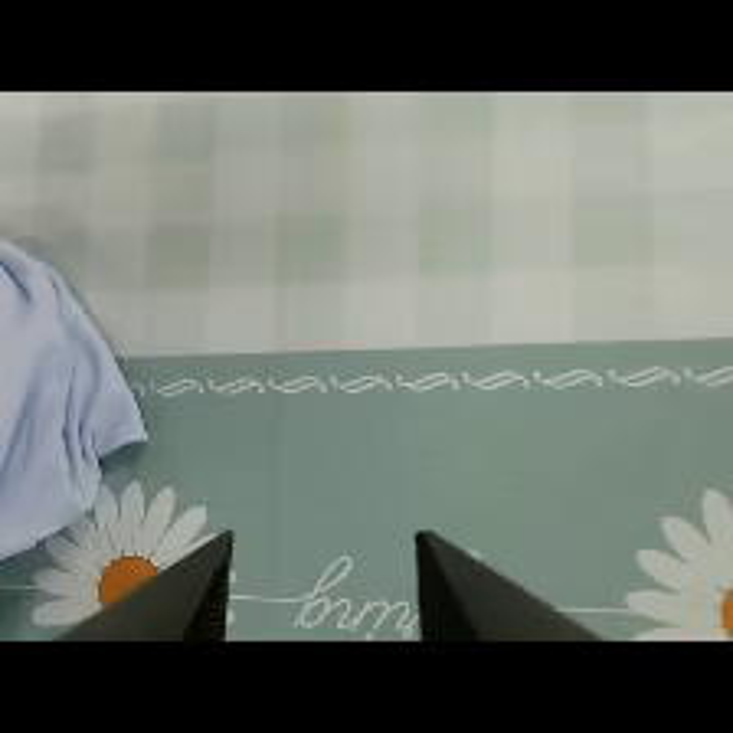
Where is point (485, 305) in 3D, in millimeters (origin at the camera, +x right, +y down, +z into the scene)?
(90, -54, 401)

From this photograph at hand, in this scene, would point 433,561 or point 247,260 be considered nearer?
point 433,561

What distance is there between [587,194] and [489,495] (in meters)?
0.167

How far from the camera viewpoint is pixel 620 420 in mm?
376

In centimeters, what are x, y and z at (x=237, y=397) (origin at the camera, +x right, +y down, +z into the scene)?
(-4.6, -0.5, 42.5)

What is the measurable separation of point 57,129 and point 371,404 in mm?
271

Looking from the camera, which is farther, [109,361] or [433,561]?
[109,361]

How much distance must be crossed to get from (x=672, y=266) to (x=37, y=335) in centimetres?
35.8

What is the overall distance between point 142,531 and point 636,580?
10.29 inches

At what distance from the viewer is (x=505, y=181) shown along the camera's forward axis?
0.408m

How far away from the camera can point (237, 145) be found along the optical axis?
447mm

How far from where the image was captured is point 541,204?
15.82 inches

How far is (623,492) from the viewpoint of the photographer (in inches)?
14.60

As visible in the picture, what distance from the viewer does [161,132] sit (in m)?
0.460

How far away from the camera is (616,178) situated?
0.395 meters

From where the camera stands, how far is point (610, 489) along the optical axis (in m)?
0.373

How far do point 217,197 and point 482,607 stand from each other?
353 mm

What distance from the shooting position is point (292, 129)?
44.0 cm

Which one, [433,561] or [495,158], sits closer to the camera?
[433,561]

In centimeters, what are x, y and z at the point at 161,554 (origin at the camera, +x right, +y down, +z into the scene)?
(-8.8, 8.3, 42.1)

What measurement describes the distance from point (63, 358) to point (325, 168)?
0.188 m
